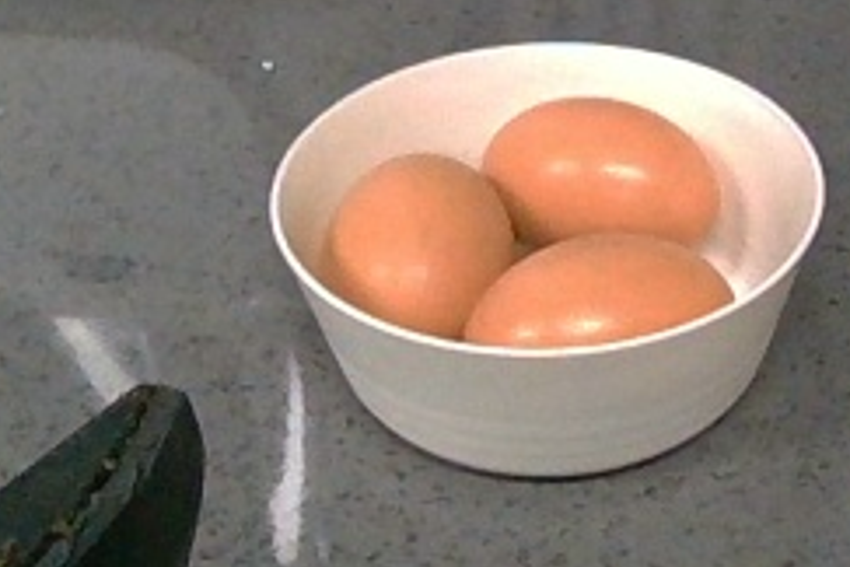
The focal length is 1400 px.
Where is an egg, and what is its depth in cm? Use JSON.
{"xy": [589, 288], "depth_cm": 27.6}
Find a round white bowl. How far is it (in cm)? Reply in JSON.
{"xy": [603, 407], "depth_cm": 27.1}
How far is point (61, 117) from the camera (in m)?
0.417
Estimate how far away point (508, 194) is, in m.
0.327
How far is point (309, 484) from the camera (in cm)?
29.0
